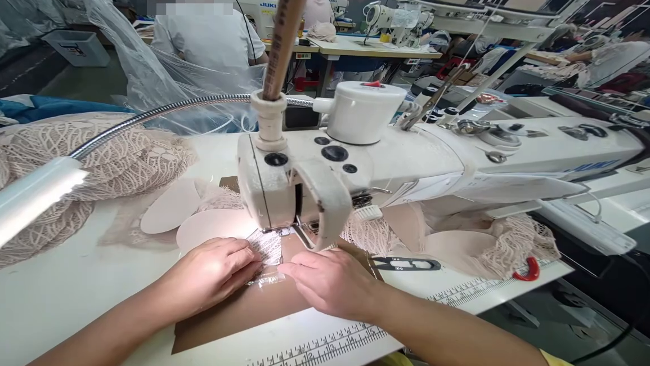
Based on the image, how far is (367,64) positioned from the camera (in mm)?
1594

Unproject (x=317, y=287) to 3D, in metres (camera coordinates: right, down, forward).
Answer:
(-0.009, 0.144, 0.185)

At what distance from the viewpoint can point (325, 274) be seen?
0.628ft

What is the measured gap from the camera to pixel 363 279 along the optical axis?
0.208 metres

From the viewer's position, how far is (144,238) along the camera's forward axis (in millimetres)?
214

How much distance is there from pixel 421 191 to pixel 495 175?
0.225 ft

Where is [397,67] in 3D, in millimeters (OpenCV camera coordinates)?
(640, -1375, 1655)

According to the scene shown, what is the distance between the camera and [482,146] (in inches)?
6.09

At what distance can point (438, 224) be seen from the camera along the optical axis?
1.137 ft

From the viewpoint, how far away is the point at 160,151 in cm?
27.4

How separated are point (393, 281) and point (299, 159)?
0.932 ft

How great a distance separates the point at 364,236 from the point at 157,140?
418mm

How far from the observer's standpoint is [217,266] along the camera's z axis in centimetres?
16.9

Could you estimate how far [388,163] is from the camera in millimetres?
119

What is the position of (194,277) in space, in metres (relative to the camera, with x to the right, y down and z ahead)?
(-0.129, 0.124, 0.159)
